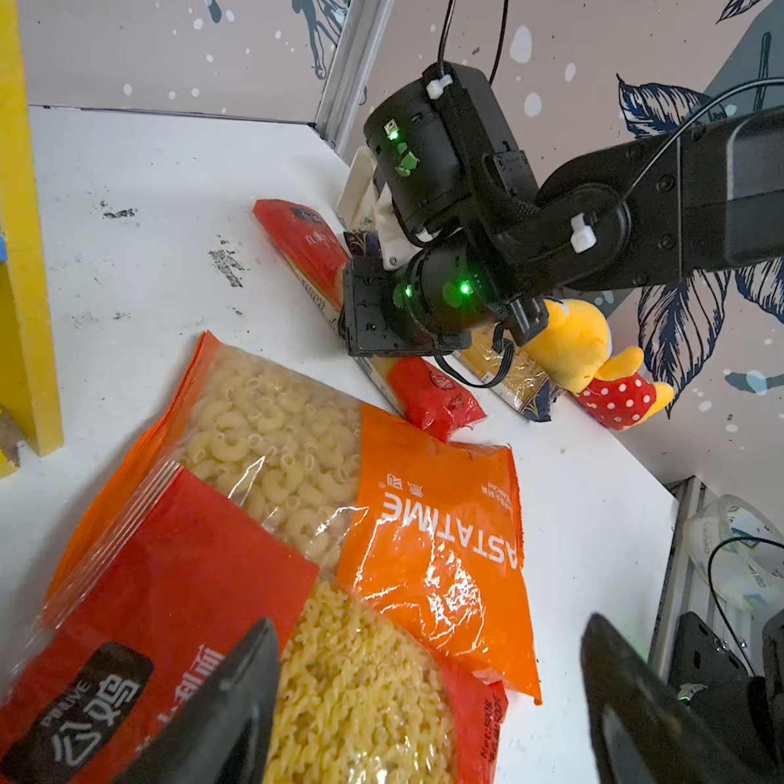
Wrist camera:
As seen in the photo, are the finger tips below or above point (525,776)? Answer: above
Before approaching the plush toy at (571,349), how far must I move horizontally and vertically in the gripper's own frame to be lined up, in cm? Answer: right 15.9, down 10.0
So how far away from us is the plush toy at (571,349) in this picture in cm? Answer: 48.5
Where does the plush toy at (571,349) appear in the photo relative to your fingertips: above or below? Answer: above
